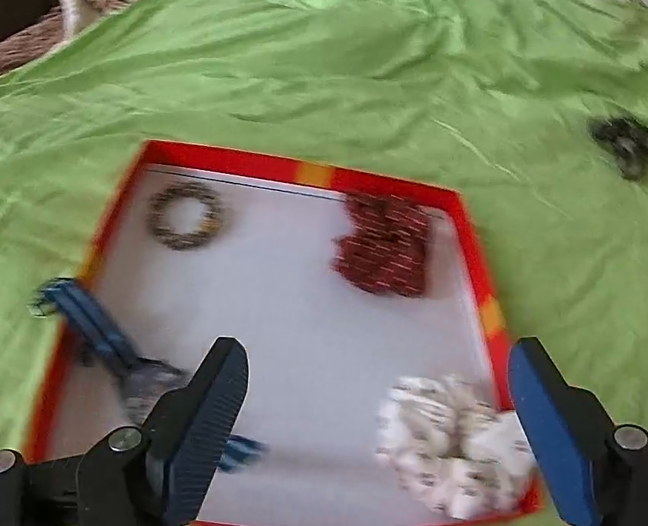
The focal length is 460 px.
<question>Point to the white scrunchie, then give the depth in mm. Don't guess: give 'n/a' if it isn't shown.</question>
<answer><455, 443>, 224 mm</answer>
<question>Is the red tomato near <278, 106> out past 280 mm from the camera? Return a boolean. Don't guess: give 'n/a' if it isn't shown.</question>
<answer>n/a</answer>
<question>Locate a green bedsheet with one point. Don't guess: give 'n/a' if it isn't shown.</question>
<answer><384, 81></answer>
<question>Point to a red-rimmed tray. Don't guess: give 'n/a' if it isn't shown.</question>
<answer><475, 264></answer>
